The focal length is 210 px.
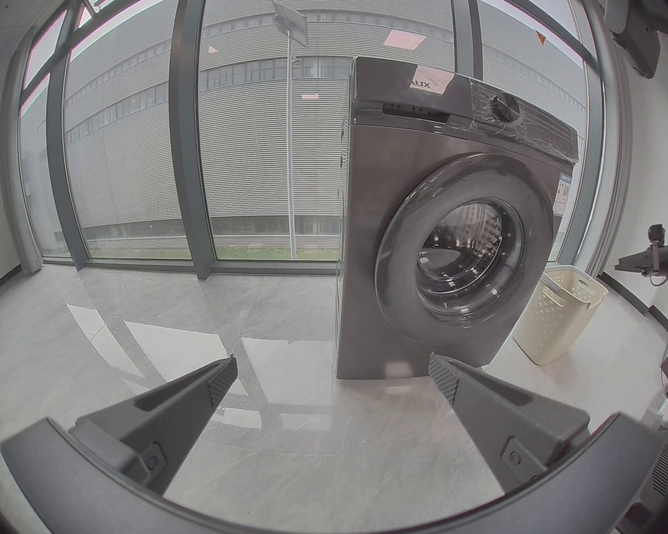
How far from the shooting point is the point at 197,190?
96.2 cm

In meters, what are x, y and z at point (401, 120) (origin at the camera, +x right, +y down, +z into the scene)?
(0.112, -0.239, 0.284)

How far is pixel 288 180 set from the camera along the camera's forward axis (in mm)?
1030

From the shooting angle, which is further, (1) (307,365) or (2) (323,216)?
(2) (323,216)

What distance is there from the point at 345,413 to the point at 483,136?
0.765 m

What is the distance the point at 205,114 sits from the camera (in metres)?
0.813

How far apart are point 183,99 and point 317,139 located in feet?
2.381

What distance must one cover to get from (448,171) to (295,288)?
36.46 inches

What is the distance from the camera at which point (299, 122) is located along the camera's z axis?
34.70 inches

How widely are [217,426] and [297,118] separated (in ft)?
4.209

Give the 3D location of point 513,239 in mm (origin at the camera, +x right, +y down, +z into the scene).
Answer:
(443, -62, 412)

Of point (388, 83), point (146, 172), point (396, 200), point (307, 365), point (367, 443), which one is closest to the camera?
point (388, 83)

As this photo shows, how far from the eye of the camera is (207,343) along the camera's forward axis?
73.7 cm

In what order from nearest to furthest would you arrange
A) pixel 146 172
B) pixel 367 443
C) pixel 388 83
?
pixel 388 83, pixel 367 443, pixel 146 172

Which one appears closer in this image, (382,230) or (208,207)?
(382,230)

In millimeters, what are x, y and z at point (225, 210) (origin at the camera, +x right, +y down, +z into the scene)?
(-637, -329, 1093)

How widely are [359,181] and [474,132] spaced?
23.5 cm

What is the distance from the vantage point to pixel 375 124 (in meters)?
0.290

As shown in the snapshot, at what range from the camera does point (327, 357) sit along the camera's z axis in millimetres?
734

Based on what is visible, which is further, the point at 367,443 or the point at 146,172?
the point at 146,172

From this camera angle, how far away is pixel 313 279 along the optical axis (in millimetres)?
1191

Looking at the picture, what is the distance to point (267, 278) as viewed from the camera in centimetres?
118.1

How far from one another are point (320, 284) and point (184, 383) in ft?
3.582
